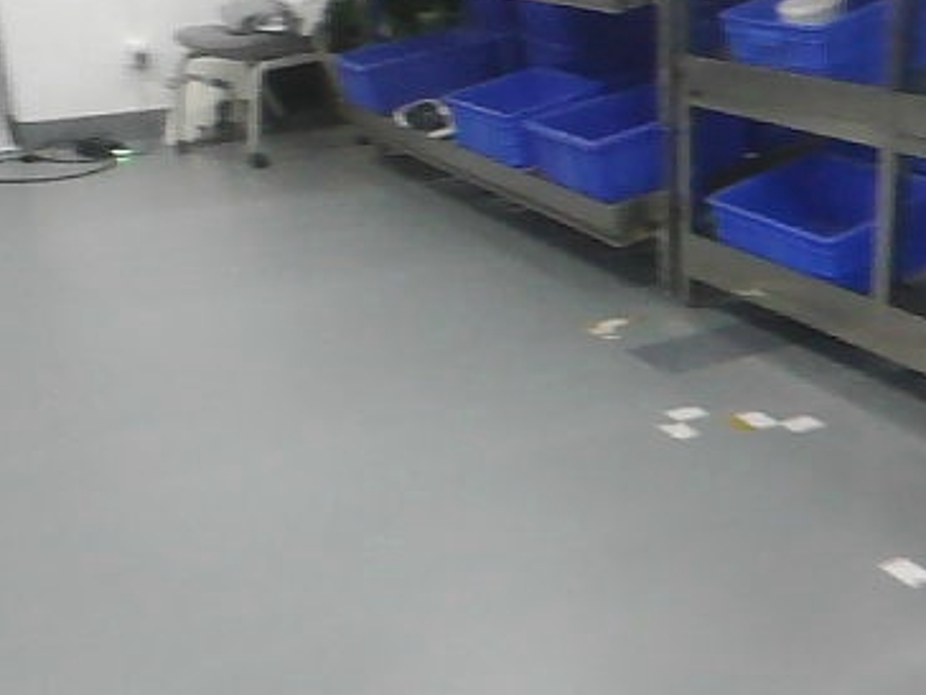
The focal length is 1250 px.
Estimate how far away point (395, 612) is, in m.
1.76
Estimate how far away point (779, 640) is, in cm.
170.0
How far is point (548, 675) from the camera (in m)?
1.66
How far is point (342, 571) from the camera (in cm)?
188.4
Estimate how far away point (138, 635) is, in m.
1.77
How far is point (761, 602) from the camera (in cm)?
179.4
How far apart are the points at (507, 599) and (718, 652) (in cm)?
33.3
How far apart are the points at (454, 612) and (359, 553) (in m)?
0.23
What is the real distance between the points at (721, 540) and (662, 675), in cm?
36.8
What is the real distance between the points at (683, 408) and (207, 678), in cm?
104.8
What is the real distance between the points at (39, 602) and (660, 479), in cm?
102.0
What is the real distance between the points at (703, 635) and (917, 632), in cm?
29.0
